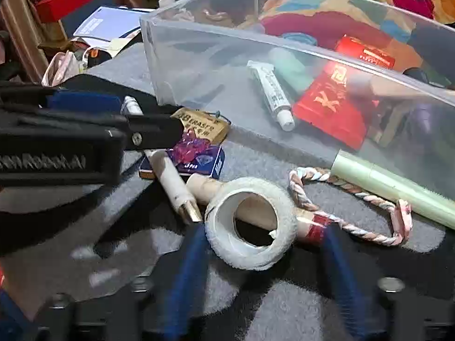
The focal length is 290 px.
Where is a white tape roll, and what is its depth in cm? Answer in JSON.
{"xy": [240, 254], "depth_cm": 11.2}
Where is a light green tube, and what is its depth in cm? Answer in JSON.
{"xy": [351, 168], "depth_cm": 15.6}
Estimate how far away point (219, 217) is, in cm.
11.7
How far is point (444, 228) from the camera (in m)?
0.145
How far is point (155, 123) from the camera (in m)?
0.141
